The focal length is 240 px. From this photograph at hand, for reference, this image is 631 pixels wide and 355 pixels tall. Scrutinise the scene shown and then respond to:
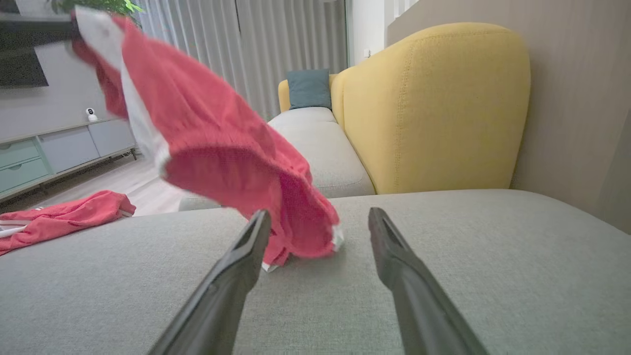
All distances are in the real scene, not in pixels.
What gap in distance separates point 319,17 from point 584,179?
11.988 ft

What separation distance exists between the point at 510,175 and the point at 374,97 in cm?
38.3

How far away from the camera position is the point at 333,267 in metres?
0.275

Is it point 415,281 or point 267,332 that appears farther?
point 267,332

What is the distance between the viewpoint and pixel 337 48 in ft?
10.888

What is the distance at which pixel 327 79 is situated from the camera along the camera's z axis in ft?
8.696

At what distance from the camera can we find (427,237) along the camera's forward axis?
1.029ft

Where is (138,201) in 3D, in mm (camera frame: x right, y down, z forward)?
(-1174, 28, 1588)

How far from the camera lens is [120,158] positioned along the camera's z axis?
2909 millimetres

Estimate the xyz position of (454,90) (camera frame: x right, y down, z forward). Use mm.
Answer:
(281, -217, 486)

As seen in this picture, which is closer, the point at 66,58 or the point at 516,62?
the point at 516,62

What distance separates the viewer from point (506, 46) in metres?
0.463

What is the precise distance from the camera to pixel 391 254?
0.265ft

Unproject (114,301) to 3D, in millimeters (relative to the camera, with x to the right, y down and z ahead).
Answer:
(-224, 116, 262)

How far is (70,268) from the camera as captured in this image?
1.076 ft

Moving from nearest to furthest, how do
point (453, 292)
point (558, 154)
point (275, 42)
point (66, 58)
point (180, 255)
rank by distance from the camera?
point (453, 292)
point (180, 255)
point (558, 154)
point (66, 58)
point (275, 42)

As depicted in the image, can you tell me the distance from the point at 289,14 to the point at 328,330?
12.834 ft

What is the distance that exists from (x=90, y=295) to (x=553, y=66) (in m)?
0.840

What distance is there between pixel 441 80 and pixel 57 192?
290.6 cm

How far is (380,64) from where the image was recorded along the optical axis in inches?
24.93

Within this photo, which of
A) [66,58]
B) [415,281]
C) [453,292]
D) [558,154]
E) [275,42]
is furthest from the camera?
[275,42]

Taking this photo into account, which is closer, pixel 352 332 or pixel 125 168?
pixel 352 332

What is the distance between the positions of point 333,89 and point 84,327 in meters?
2.485
